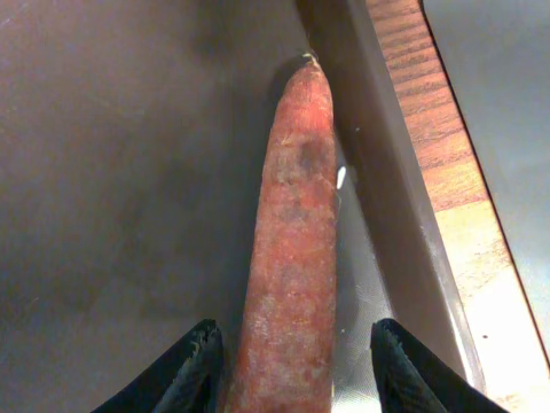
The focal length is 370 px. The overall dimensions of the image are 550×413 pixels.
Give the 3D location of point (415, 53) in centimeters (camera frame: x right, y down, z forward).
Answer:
(4.5, -4.9, 11.7)

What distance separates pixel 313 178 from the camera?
91 mm

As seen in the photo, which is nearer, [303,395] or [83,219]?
[303,395]

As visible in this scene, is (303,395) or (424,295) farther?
(424,295)

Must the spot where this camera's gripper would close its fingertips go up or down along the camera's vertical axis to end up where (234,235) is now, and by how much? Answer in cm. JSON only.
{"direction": "up", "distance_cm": 2.6}

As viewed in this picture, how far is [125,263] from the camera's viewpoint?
10.5 cm

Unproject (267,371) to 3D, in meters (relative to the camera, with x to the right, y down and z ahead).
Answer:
(-0.002, 0.035, 0.078)

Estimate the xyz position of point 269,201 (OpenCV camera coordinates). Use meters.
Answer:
(-0.001, -0.001, 0.091)

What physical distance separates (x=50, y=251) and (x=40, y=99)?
42mm

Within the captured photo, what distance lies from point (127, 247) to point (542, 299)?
123 millimetres

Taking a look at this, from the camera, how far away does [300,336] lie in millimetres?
80

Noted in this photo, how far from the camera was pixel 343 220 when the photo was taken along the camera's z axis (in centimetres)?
10.9

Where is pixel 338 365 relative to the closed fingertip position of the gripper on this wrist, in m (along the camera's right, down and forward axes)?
(0.015, 0.013, 0.013)

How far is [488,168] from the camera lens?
113mm

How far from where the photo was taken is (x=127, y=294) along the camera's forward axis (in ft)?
0.34

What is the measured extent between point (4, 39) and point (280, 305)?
0.10 metres

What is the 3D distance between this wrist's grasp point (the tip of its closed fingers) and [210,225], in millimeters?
38

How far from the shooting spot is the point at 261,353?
80mm

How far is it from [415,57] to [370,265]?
68 mm

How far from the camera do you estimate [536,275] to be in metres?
0.11

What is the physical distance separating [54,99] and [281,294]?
0.273 ft

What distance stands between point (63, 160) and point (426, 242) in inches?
4.02

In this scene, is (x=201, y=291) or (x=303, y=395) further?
(x=201, y=291)

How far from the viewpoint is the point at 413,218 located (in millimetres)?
100

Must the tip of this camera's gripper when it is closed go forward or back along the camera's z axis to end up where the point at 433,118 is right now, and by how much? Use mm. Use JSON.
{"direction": "forward", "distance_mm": 22}
